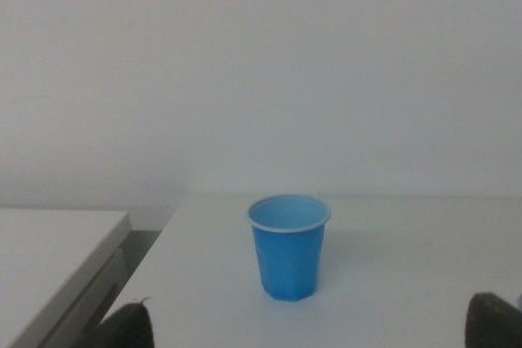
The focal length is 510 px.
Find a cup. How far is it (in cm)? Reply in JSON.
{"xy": [289, 215], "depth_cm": 45.7}
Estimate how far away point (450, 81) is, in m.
0.58
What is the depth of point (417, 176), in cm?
63.5
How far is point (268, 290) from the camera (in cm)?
45.0
